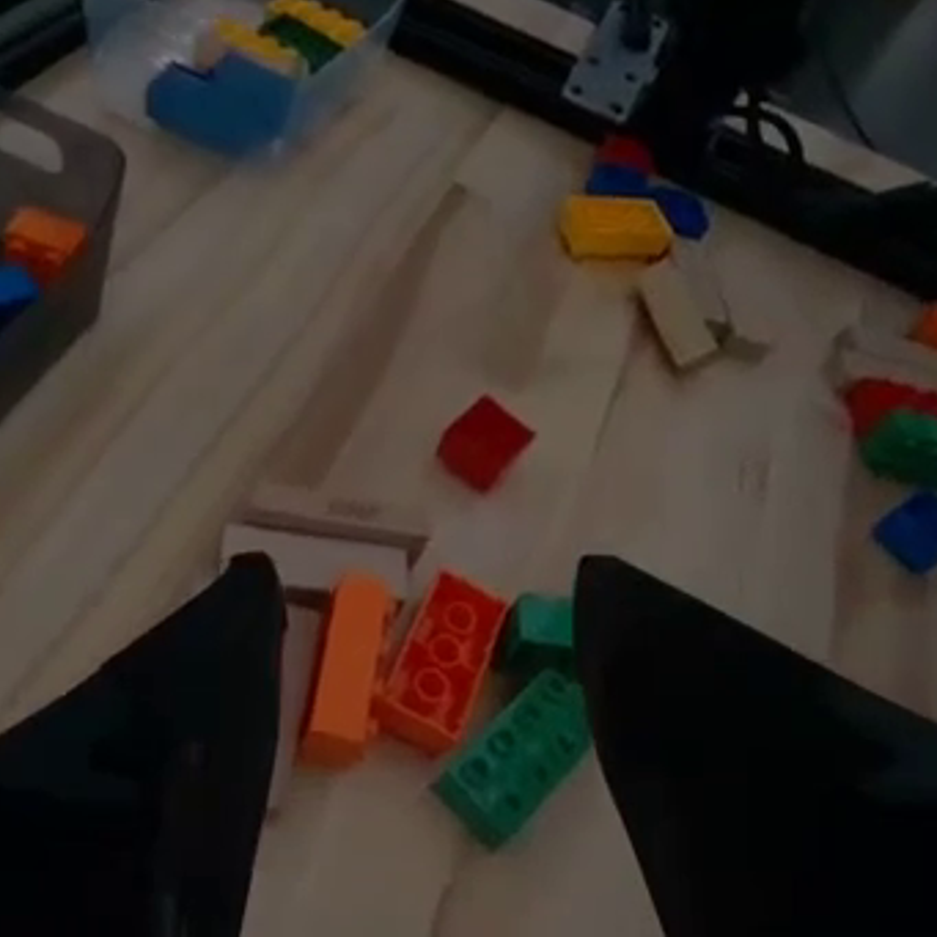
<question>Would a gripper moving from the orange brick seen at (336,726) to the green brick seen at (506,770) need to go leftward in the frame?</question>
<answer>No</answer>
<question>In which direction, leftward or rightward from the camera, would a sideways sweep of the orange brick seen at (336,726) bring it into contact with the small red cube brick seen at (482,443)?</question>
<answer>Rightward</answer>
